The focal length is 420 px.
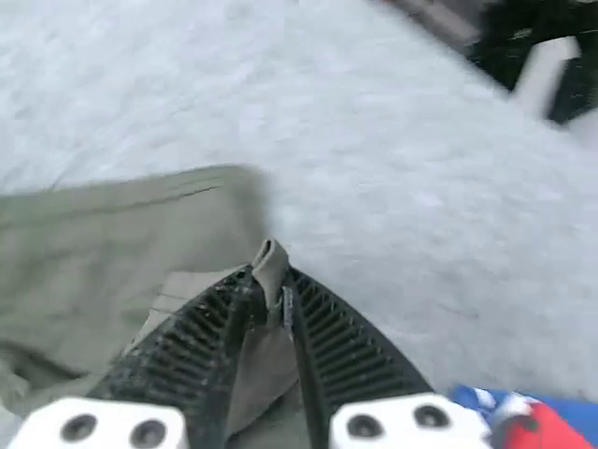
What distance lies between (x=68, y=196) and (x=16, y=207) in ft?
0.102

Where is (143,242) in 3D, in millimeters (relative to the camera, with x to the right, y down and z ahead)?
(-89, 14, 251)

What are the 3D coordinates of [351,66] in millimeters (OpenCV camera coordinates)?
(43, -112, 315)

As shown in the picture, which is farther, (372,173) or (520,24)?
(520,24)

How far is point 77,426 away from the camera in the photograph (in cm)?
7.5

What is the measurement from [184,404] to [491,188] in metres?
0.294

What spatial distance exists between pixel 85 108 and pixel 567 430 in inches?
13.83

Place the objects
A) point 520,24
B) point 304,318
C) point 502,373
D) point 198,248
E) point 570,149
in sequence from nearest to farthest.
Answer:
point 304,318, point 198,248, point 502,373, point 570,149, point 520,24

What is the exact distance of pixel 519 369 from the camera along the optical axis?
298 mm

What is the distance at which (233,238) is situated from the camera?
25.7 cm

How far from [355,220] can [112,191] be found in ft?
0.523

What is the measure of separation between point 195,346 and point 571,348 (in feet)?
1.028

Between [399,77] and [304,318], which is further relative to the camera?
[399,77]

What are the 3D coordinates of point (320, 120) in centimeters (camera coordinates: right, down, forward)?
(1.9, -7.0, 30.3)

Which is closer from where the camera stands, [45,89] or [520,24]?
[45,89]

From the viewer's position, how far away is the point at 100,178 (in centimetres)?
27.2

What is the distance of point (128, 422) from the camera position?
73 millimetres

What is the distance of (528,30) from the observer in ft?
3.174

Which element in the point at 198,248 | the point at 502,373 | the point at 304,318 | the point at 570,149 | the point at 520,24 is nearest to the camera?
the point at 304,318

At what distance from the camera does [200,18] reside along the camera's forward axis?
30.1cm

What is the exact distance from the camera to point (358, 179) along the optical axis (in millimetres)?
301

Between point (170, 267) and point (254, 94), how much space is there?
13.4 centimetres

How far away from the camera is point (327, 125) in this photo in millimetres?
304
